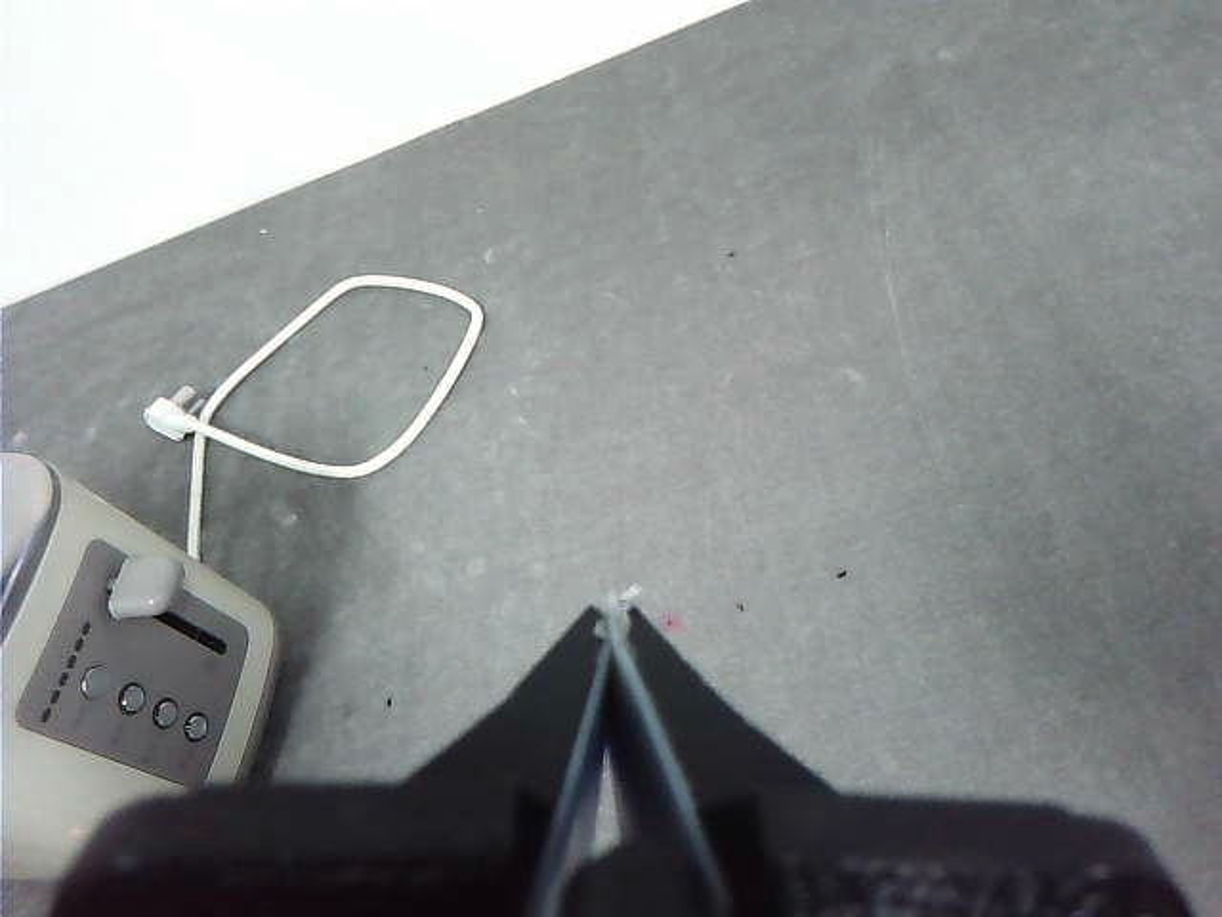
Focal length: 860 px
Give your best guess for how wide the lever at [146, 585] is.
approx. 3.0 cm

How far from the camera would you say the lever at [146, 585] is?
approx. 36.9 cm

